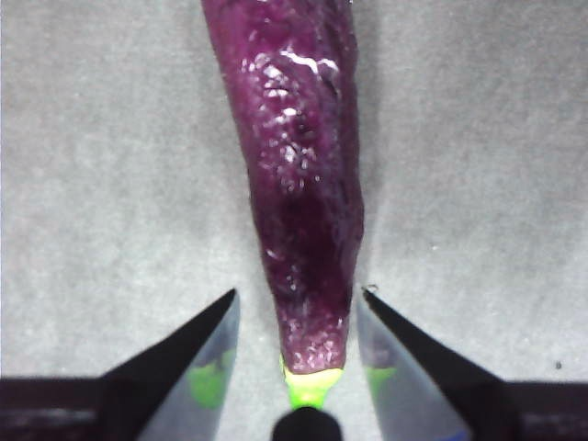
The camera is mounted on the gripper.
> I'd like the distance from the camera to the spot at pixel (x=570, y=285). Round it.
~15 cm.
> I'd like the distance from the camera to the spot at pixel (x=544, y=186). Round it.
~15 cm.
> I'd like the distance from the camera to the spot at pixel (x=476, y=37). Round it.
~14 cm.
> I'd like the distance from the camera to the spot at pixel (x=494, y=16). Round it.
~14 cm.
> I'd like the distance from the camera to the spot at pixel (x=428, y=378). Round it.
~8 cm.
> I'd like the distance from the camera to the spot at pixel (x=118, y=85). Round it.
~15 cm.
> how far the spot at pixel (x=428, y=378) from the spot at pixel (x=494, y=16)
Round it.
~12 cm.
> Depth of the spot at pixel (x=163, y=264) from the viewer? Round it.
~16 cm.
